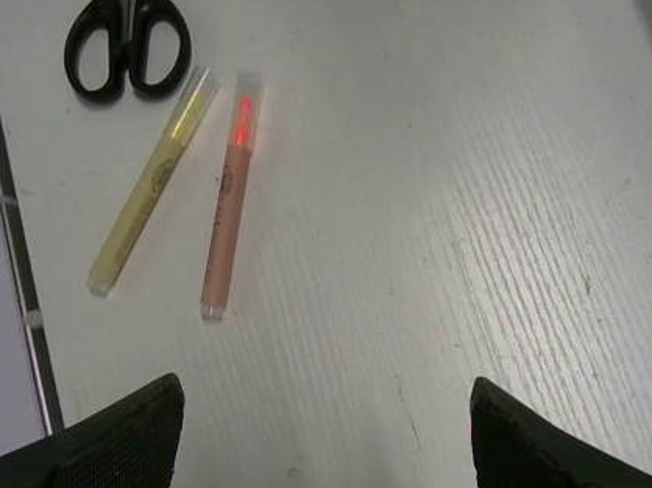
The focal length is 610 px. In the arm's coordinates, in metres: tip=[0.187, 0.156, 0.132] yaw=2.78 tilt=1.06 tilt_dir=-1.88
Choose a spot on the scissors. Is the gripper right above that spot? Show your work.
Scissors: at (125, 10)
Spot straight below the gripper: (364, 408)
Error right in the picture ≈ -0.120 m
Error up in the picture ≈ 0.199 m
Picture right, in the arm's axes = (cos(yaw), sin(yaw)) = (cos(2.78), sin(2.78)) = (-0.935, 0.354)
Picture up, in the arm's axes = (-sin(yaw), cos(yaw)) = (-0.354, -0.935)
Move = error right × picture right + error up × picture up = -0.120 × (-0.935, 0.354) + 0.199 × (-0.354, -0.935) = (0.042, -0.229) m
Goal = tip + move = (0.187, 0.156) + (0.042, -0.229) = (0.229, -0.073) m
Length of the move = √(0.042² + (-0.229)²) = 0.233 m
Lined up (within 0.02 m)? 0.233 ≥ 0.02, so no
